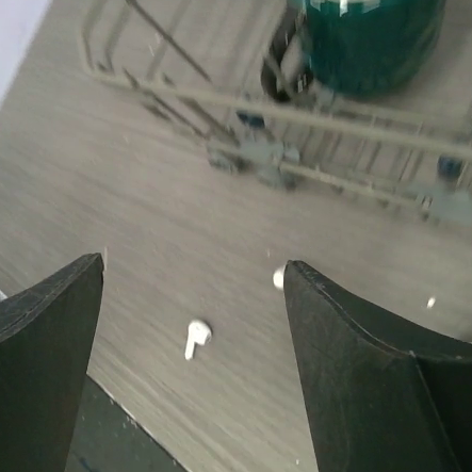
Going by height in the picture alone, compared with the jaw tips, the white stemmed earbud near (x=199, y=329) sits lower.
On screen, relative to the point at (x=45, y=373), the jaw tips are higher.
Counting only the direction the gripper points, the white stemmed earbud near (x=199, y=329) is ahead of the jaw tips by 0.060 m.
